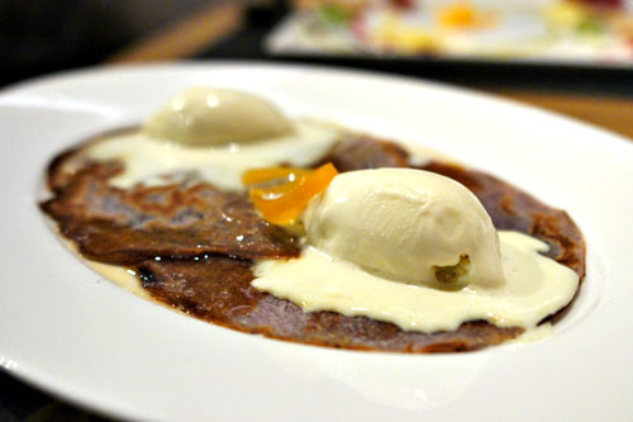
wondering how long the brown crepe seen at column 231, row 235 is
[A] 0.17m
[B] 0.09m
A
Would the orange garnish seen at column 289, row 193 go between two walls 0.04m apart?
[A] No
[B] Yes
B
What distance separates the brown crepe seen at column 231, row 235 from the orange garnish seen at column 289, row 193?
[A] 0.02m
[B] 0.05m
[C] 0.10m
A
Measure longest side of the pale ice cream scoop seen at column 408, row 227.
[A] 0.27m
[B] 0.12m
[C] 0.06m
C
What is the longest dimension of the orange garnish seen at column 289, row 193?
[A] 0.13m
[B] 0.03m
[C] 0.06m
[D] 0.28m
B
